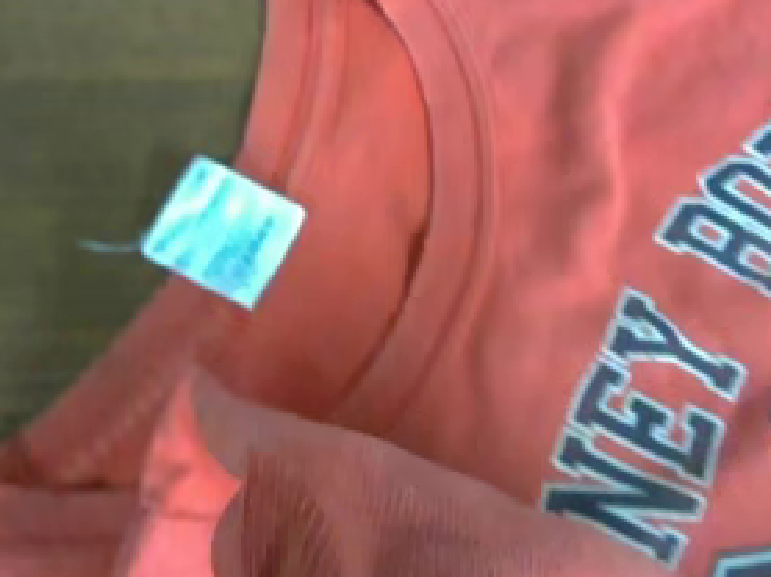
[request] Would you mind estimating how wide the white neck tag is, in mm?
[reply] 36
